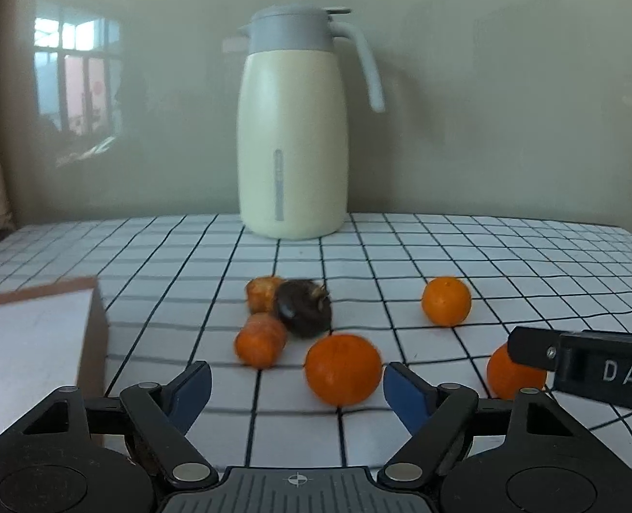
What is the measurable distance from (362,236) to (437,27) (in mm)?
340

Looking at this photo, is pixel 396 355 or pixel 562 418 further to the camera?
pixel 396 355

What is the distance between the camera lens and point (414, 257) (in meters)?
0.374

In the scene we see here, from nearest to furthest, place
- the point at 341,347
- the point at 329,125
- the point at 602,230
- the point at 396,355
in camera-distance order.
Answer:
the point at 341,347
the point at 396,355
the point at 329,125
the point at 602,230

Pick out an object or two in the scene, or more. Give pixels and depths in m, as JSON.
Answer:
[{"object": "dark fruit", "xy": [303, 307], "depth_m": 0.236}, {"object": "box", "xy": [3, 358], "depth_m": 0.188}, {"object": "jug", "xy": [293, 140], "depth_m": 0.366}]

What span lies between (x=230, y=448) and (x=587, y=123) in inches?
27.98

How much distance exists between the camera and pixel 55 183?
0.501m

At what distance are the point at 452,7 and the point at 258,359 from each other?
54.3 cm

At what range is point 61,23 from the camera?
0.393 meters

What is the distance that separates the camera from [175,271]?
0.337 m

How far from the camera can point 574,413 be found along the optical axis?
168 mm

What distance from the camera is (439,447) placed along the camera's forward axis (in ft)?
0.217

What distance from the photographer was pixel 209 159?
1.656ft

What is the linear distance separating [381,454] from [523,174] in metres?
0.534

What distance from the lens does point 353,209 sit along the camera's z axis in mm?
538

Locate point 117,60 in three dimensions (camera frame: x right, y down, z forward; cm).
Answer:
(-29.8, -30.8, 43.5)

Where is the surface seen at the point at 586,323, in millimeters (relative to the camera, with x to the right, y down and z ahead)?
(245, 55, 255)

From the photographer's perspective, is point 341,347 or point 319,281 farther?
point 319,281
